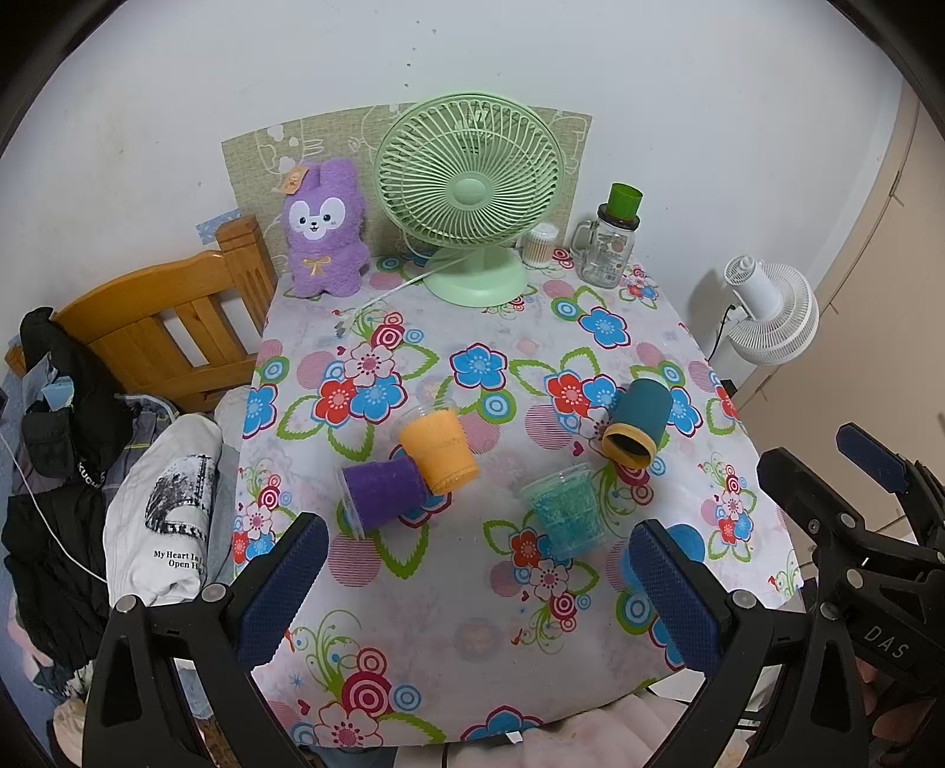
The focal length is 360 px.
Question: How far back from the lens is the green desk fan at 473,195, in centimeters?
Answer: Approx. 34.6 centimeters

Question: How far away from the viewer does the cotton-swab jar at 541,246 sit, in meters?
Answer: Approx. 0.577 meters

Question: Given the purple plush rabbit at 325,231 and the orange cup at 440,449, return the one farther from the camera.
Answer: The purple plush rabbit

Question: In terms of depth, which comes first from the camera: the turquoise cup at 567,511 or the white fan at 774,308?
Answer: The turquoise cup

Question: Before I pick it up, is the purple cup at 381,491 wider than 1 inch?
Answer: Yes

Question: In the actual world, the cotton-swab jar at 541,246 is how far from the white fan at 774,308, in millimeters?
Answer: Approx. 597 millimeters

